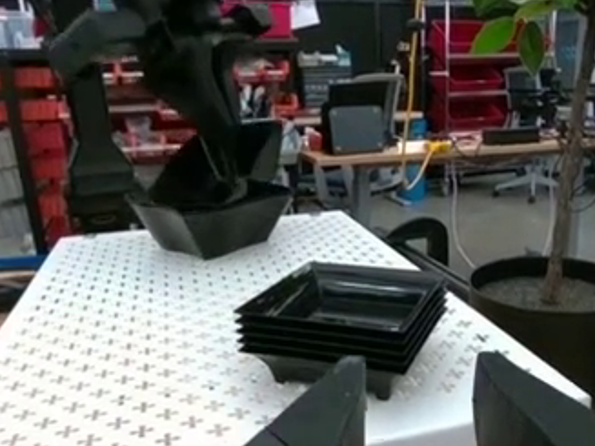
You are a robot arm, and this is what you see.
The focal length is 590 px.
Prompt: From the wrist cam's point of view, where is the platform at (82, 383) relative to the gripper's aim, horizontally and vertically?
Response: left by 11.6 cm, then down by 6.1 cm

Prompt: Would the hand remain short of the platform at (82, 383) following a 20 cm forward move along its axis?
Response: no

